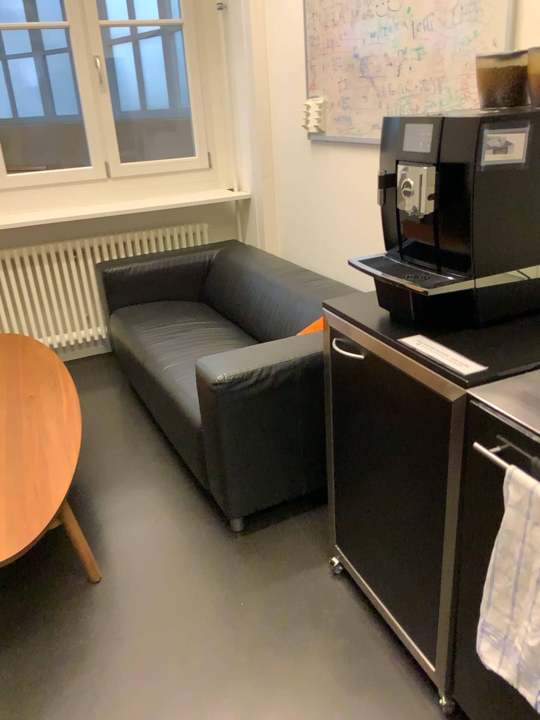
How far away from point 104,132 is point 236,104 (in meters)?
0.76

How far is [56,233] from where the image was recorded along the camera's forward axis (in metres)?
3.24

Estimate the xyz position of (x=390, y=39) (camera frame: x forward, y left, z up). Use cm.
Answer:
(198, -40, 103)

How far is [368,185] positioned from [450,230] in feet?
3.66

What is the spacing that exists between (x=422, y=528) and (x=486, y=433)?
1.33ft

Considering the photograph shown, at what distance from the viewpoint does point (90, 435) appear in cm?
280

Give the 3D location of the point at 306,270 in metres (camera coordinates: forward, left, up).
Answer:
(2.93, -0.18, 0.40)

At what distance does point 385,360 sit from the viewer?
1.33 meters

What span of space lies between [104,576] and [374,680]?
91 centimetres

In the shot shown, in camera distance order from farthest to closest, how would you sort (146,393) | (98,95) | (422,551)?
(98,95), (146,393), (422,551)

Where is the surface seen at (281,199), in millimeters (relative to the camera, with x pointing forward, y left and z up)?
(3129, -65, 796)

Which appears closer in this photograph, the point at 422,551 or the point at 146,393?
the point at 422,551

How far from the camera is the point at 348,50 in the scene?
2213 millimetres

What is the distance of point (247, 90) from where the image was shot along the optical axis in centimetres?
323

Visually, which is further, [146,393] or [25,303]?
[25,303]

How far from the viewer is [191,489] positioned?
7.76 feet

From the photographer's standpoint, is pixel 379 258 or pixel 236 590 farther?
pixel 236 590

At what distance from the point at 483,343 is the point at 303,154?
179cm

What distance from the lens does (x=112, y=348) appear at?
3.57m

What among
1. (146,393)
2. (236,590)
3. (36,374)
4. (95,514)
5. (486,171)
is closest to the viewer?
(486,171)

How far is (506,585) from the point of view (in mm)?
1021

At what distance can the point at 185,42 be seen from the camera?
3367 millimetres

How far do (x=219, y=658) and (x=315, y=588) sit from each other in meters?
0.37
